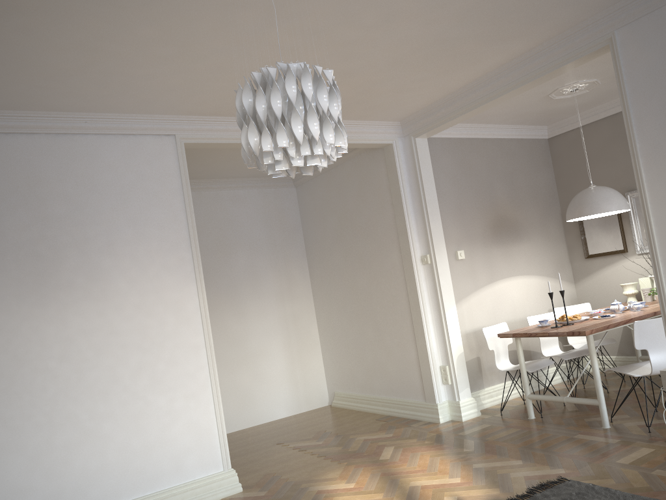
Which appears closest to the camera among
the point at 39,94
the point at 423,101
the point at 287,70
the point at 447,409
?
the point at 287,70

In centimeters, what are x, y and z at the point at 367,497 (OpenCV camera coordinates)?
(22, 151, 367)

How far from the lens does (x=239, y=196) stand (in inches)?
263

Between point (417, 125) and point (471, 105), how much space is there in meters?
0.65

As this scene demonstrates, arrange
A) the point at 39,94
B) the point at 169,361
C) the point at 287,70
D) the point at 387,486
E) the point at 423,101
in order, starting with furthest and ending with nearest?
the point at 423,101, the point at 169,361, the point at 387,486, the point at 39,94, the point at 287,70

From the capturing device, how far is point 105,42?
3.00m

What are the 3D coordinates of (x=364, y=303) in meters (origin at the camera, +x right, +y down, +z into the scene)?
(0.33, 0.47, 6.10)

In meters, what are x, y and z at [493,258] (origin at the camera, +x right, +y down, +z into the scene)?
(1.64, 0.00, 5.90)

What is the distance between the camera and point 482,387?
558cm

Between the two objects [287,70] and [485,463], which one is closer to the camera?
[287,70]

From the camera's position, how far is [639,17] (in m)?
3.51

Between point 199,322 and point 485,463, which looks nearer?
point 485,463

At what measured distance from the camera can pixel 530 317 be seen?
5.67m

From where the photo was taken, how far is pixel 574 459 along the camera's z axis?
12.3 feet

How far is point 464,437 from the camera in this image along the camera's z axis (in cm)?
466

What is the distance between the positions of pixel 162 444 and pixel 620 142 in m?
5.17

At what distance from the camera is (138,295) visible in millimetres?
4035

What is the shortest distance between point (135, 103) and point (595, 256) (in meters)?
4.89

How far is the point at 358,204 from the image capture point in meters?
6.00

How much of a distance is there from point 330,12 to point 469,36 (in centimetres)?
108

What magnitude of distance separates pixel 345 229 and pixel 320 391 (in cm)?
203

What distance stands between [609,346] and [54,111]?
226 inches

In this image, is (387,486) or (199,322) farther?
(199,322)
